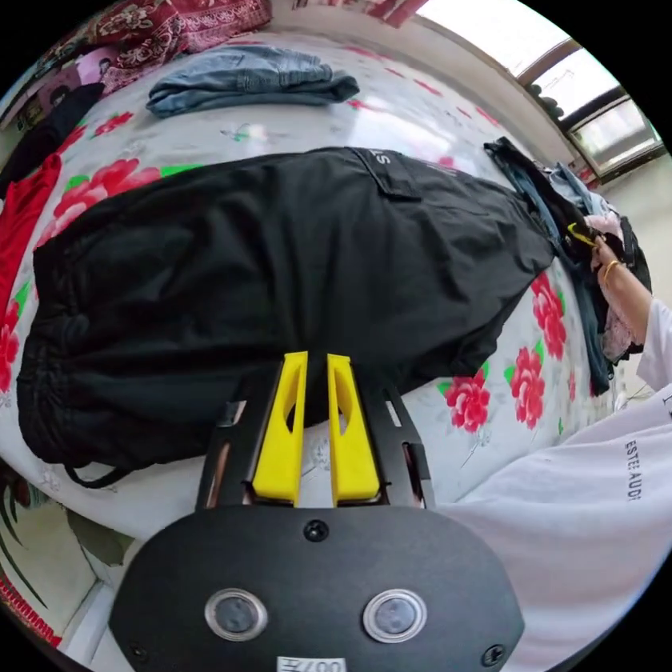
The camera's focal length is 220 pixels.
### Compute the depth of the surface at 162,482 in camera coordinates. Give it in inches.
4.2 in

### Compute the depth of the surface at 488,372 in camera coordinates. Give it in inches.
8.9 in

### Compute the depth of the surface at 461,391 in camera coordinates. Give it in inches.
8.0 in

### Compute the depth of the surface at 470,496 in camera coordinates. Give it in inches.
7.0 in

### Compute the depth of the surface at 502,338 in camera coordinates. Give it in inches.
9.7 in

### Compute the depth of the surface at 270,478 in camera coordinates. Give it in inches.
2.3 in

